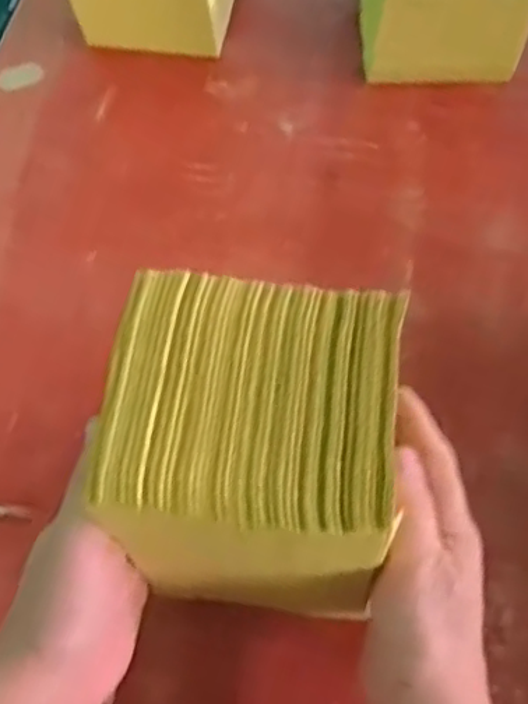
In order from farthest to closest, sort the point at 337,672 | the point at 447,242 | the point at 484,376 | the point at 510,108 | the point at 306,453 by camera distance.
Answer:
1. the point at 510,108
2. the point at 447,242
3. the point at 484,376
4. the point at 337,672
5. the point at 306,453

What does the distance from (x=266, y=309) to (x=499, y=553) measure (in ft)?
0.734

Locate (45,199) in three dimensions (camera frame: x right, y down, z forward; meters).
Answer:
(-0.169, -0.119, 0.616)

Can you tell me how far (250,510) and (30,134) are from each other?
458 mm

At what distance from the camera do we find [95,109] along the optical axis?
2.168ft

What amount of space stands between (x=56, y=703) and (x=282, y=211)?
1.228 ft

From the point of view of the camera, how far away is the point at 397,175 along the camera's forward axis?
2.004ft

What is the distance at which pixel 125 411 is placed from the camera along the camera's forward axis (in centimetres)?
34.3

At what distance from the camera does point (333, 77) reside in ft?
2.220

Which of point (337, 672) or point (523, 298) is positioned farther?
point (523, 298)

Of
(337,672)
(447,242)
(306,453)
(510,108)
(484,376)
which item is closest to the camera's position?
(306,453)

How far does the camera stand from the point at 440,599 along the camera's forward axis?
343 mm

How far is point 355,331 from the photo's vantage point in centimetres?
35.8

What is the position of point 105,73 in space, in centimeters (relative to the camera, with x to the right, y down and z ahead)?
(-13.7, -24.1, 68.6)

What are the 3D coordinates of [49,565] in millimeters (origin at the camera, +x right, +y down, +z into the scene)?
(-94, 94, 347)

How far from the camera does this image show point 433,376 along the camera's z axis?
0.520m

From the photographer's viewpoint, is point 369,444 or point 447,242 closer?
point 369,444

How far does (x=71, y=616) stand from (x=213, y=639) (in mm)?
120

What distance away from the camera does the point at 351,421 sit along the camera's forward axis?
33.7 cm

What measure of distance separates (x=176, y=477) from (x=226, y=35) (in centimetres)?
50.8

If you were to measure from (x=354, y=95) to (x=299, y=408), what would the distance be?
0.406m

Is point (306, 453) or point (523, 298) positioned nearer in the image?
point (306, 453)

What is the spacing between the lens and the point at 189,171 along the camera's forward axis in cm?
62.2
